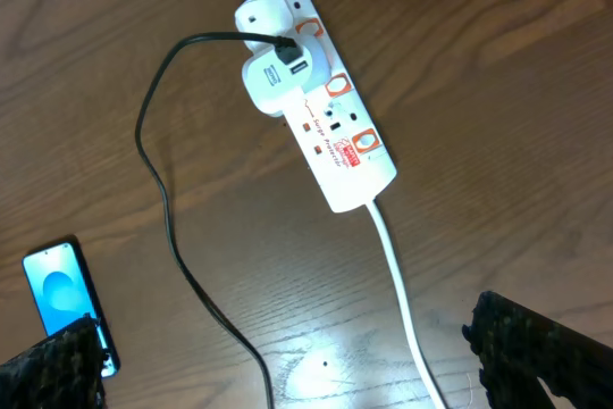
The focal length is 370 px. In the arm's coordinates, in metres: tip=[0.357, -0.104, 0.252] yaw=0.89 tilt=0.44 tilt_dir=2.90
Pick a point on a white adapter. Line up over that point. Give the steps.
White adapter: at (300, 86)
Going straight down, the gripper lands at: (326, 230)
Offset right in the image ≈ -0.018 m
Offset up in the image ≈ 0.118 m
Image right, in the arm's axes = (cos(yaw), sin(yaw)) = (cos(0.89), sin(0.89)) = (0.629, 0.777)
Image up, in the arm's axes = (-sin(yaw), cos(yaw)) = (-0.777, 0.629)
Move = offset right × image right + offset up × image up = -0.018 × (0.629, 0.777) + 0.118 × (-0.777, 0.629) = (-0.103, 0.060) m
Target = tip + move = (0.357, -0.104) + (-0.103, 0.060) = (0.254, -0.044) m
Length of the move = √((-0.103)² + 0.060²) = 0.119 m
Lined up before moving (within 0.02 m)? 0.119 ≥ 0.02, so no
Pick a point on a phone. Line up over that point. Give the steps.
Phone: at (55, 265)
Going straight down, the gripper lands at: (326, 230)
Offset right in the image ≈ -0.296 m
Offset up in the image ≈ -0.048 m
Image right, in the arm's axes = (cos(yaw), sin(yaw)) = (cos(0.89), sin(0.89)) = (0.629, 0.777)
Image up, in the arm's axes = (-sin(yaw), cos(yaw)) = (-0.777, 0.629)
Move = offset right × image right + offset up × image up = -0.296 × (0.629, 0.777) + (-0.048) × (-0.777, 0.629) = (-0.149, -0.260) m
Target = tip + move = (0.357, -0.104) + (-0.149, -0.260) = (0.208, -0.364) m
Length of the move = √((-0.149)² + (-0.260)²) = 0.300 m
Lined up before moving (within 0.02 m)? 0.300 ≥ 0.02, so no
